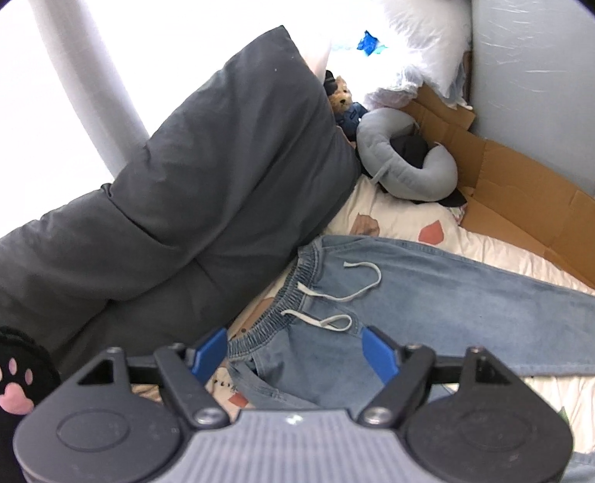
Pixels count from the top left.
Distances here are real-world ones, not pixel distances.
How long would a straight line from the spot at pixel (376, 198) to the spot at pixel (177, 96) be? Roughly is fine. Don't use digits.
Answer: twenty inches
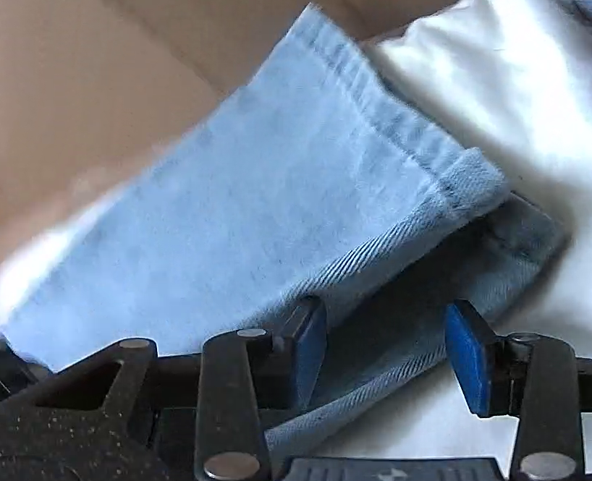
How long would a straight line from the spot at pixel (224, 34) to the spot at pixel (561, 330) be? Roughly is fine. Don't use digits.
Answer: eleven inches
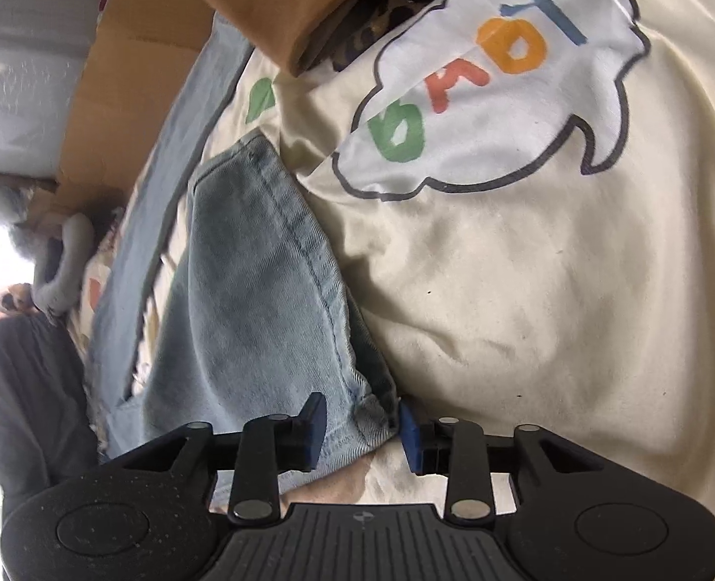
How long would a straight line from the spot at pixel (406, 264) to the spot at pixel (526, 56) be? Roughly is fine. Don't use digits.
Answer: five inches
